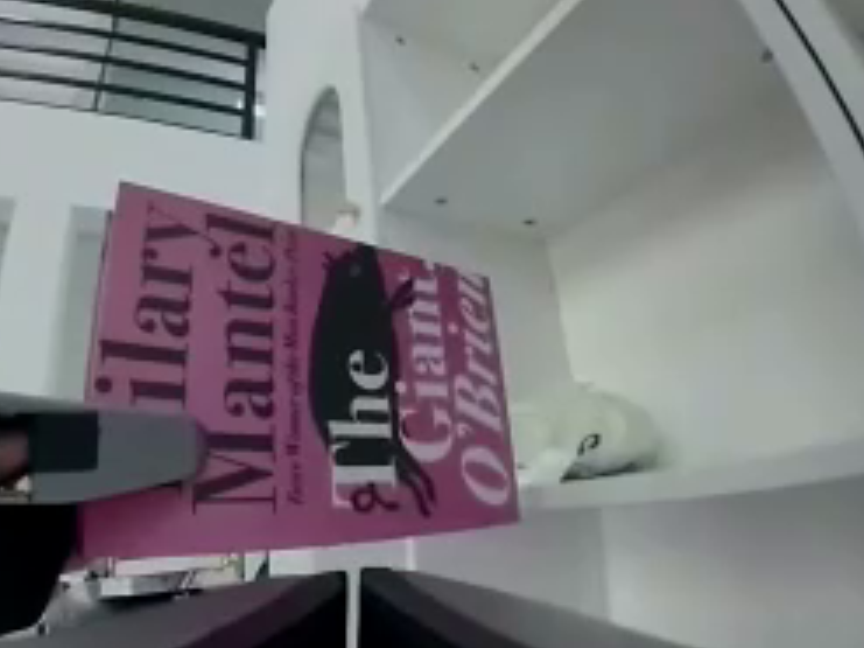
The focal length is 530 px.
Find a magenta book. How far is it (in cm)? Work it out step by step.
Location: (337, 373)
Endpoints: (299, 229), (299, 548)
Size in the image = 548 - 229 = 319 px
Actual size: about 15.5 cm
Distance = focal length * actual size / size in the image = 530 * 15.5 / 319 = 25.8 cm
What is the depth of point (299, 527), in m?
0.222
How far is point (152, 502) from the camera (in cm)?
19.2
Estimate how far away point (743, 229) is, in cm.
41.9
